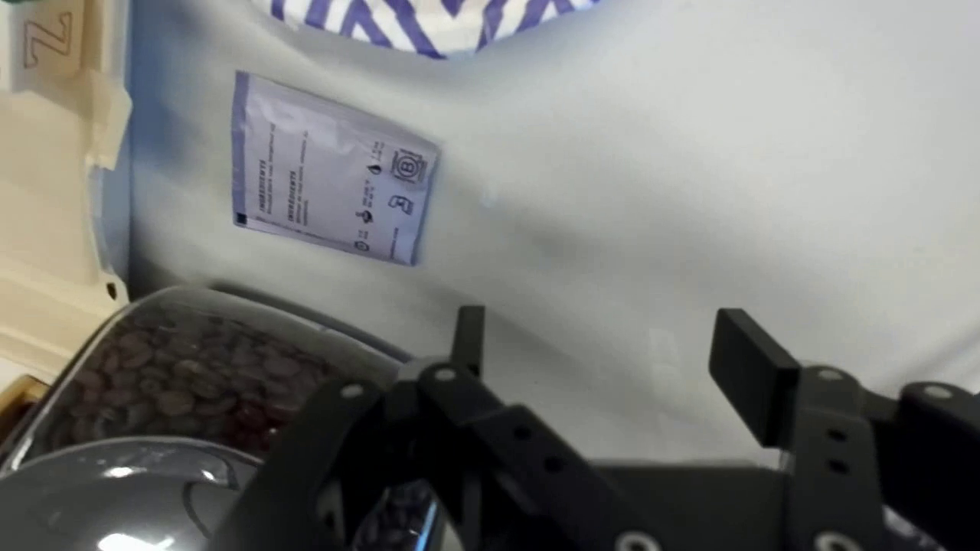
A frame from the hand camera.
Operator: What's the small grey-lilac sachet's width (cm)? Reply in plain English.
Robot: Looks like 7.9 cm.
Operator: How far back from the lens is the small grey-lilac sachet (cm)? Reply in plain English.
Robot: Its depth is about 21.6 cm.
